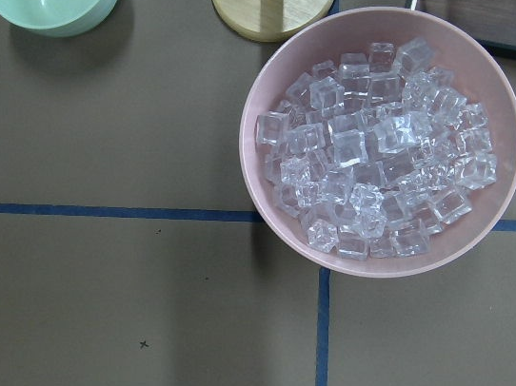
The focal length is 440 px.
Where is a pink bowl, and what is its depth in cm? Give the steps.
Location: (348, 30)
Opposite edges: (381, 8), (381, 277)
Apparent size = 277 - 8 = 269 px
Real size ~ 20.4 cm
Depth = focal length * real size / apparent size = 440 * 20.4 / 269 = 33.4 cm
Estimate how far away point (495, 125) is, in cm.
33.6
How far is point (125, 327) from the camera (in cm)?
42.2
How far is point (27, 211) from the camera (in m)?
0.445
